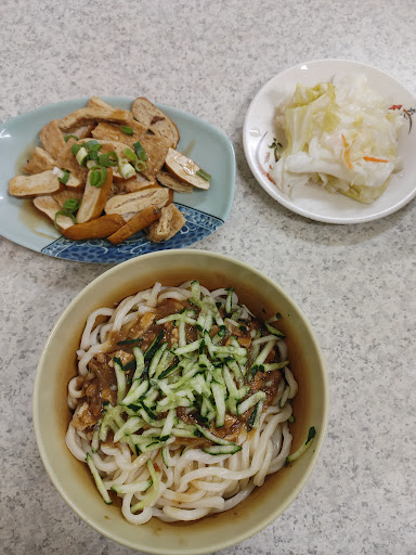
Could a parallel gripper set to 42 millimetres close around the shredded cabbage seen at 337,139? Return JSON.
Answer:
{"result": false}
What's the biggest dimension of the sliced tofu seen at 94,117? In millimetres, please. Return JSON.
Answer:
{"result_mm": 51}
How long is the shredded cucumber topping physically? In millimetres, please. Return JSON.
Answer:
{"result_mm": 138}
